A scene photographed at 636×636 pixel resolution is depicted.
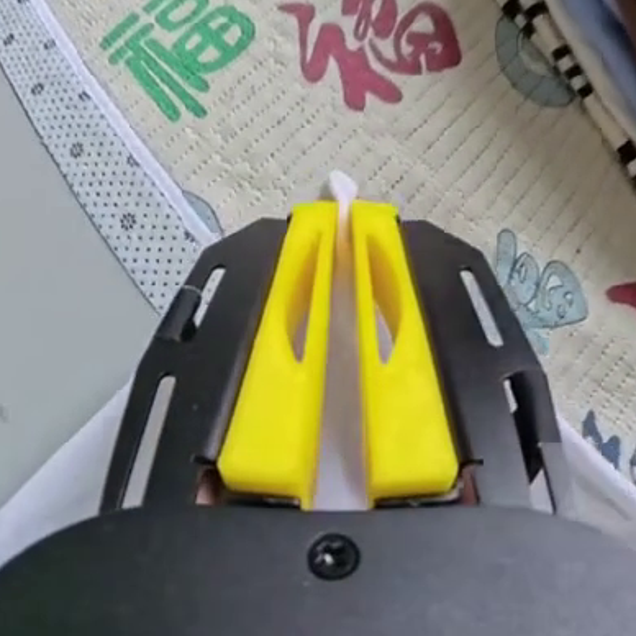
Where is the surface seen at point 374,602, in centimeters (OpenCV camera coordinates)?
(0.6, 3.5, 5.1)

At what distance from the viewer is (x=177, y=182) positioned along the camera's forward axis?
0.259m

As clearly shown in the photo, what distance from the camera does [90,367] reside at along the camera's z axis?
0.771ft

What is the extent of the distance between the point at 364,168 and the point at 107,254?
0.158 meters

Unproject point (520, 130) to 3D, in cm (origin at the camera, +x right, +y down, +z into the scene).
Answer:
(13.5, -11.9, 26.7)

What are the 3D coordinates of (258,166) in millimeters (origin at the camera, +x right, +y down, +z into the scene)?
(-37, -89, 262)

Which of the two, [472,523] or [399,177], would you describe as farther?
[399,177]

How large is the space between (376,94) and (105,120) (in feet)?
0.574

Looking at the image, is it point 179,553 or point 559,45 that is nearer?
point 179,553

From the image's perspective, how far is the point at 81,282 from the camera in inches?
9.27

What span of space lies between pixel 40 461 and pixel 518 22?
416 millimetres

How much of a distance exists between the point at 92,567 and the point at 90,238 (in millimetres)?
222

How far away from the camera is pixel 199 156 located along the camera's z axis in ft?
0.857

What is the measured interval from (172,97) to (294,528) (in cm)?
27.6

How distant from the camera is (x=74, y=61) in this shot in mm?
254

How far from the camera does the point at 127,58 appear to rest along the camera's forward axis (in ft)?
0.851

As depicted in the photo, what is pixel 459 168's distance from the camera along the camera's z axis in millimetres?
265

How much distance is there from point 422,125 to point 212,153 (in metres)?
0.133

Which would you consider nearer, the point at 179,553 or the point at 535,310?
the point at 179,553

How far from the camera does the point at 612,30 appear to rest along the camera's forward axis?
222mm

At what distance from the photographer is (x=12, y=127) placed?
24.3cm
